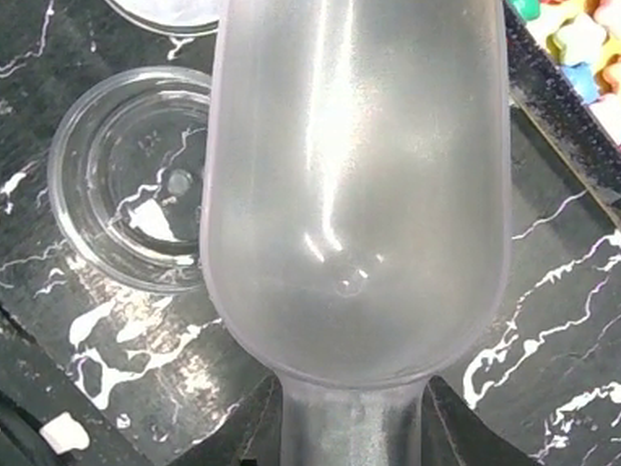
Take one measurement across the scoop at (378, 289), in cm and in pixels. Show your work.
Real size ≈ 5.3 cm
Edges: (208, 289), (501, 289)
Size in pixels = 501 - 208 = 293 px
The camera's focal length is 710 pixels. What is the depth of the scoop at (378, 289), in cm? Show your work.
Depth = focal length * real size / size in pixels = 710 * 5.3 / 293 = 12.8 cm
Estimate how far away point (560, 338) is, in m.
0.352
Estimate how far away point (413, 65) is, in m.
0.136
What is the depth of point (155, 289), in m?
0.315
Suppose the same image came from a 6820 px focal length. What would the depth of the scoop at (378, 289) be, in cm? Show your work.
Depth = focal length * real size / size in pixels = 6820 * 5.3 / 293 = 123.4 cm
